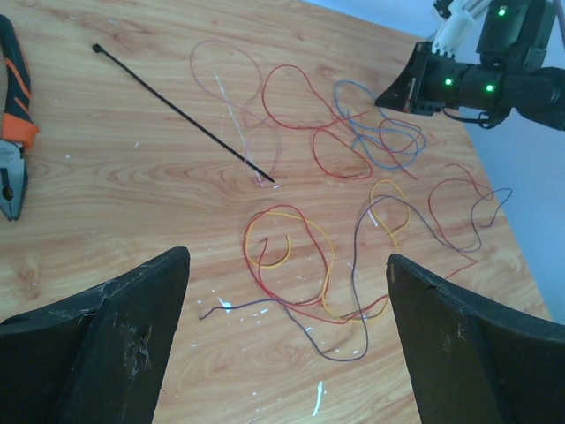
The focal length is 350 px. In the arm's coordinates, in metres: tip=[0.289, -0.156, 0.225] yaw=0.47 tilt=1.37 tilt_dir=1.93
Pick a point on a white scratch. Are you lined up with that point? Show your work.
White scratch: pixel (320, 384)
Where the gripper would land if lowered vertically: (182, 325)
Gap right in the picture ≈ 0.155 m
Gap up in the picture ≈ -0.046 m
Picture right, in the arm's axes = (cos(yaw), sin(yaw)) = (cos(0.47), sin(0.47)) = (0.892, 0.453)
Picture up, in the arm's axes = (-sin(yaw), cos(yaw)) = (-0.453, 0.892)
Move = gap right × picture right + gap up × picture up = 0.155 × (0.892, 0.453) + (-0.046) × (-0.453, 0.892) = (0.159, 0.029) m
New position = tip + move = (0.289, -0.156) + (0.159, 0.029) = (0.448, -0.127) m
Distance to move = √(0.159² + 0.029²) = 0.162 m
Lined up (within 0.02 m)? 0.162 ≥ 0.02, so no
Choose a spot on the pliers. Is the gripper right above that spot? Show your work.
Pliers: pixel (18, 134)
Where the gripper would land if lowered vertically: (182, 325)
Gap right in the picture ≈ -0.166 m
Gap up in the picture ≈ 0.136 m
Picture right, in the arm's axes = (cos(yaw), sin(yaw)) = (cos(0.47), sin(0.47)) = (0.892, 0.453)
Picture up, in the arm's axes = (-sin(yaw), cos(yaw)) = (-0.453, 0.892)
Move = gap right × picture right + gap up × picture up = -0.166 × (0.892, 0.453) + 0.136 × (-0.453, 0.892) = (-0.210, 0.046) m
New position = tip + move = (0.289, -0.156) + (-0.210, 0.046) = (0.079, -0.110) m
Distance to move = √((-0.210)² + 0.046²) = 0.215 m
Lined up (within 0.02 m)? 0.215 ≥ 0.02, so no
